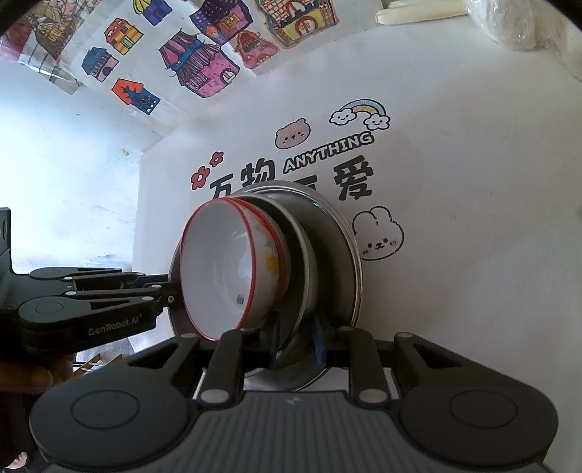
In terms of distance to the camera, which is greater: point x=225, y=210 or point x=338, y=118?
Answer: point x=338, y=118
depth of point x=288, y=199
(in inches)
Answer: 6.5
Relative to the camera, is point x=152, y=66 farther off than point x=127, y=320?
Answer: Yes
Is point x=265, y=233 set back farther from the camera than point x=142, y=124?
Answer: No
